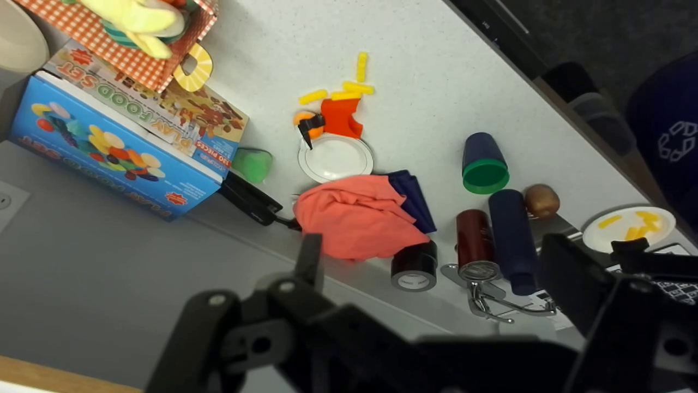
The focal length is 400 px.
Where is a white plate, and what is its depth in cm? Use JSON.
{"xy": [338, 159], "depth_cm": 80.6}
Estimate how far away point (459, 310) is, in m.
1.258
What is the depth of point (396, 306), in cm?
110.1
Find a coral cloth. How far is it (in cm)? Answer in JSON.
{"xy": [350, 210], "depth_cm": 87.6}
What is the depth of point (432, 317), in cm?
116.4
